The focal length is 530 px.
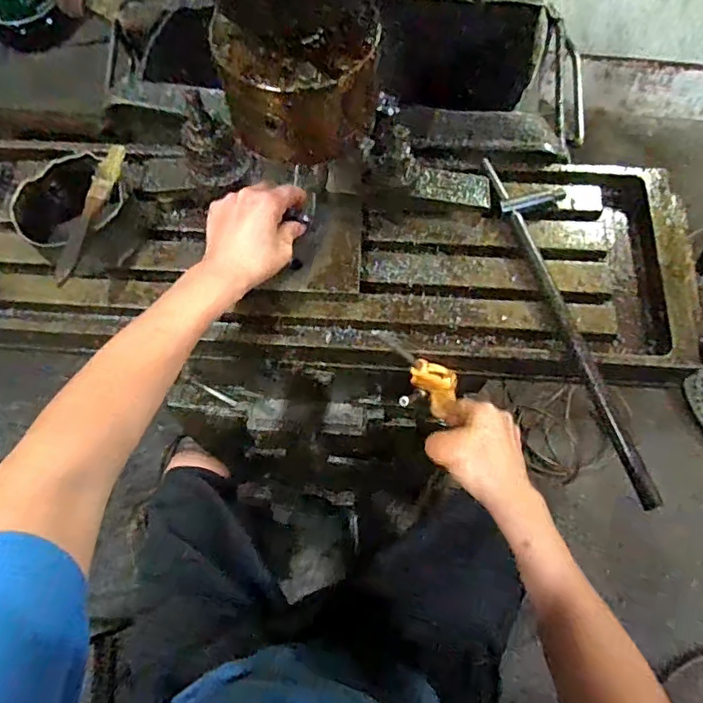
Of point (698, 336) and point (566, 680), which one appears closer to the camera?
point (566, 680)

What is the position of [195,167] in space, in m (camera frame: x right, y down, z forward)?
(-0.148, -0.175, 0.515)

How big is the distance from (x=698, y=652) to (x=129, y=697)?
126.8 centimetres

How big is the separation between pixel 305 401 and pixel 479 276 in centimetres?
26.2

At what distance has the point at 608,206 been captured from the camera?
0.615 metres

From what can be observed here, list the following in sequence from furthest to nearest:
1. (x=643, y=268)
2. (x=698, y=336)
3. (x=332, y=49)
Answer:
(x=643, y=268)
(x=698, y=336)
(x=332, y=49)

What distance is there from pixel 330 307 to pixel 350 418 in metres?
0.183

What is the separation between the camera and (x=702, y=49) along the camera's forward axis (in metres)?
1.575

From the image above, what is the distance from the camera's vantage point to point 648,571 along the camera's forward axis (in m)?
1.338

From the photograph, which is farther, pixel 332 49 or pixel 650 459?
pixel 650 459

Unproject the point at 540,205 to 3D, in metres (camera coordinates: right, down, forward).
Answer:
(0.199, -0.154, 0.572)

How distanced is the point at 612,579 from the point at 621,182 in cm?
116.3

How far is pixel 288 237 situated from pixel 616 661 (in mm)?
436

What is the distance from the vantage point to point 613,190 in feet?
2.026

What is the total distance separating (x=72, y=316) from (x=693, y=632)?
1459mm

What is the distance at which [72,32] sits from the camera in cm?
131.9

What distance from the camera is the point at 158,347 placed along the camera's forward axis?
383mm

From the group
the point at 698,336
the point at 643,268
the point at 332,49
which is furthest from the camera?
the point at 643,268

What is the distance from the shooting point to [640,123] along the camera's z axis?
5.843 ft

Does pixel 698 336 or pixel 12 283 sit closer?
pixel 698 336

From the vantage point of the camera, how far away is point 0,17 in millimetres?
1214

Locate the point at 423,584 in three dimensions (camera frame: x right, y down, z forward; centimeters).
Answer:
(8.1, 26.3, 59.0)

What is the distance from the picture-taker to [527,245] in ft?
1.813
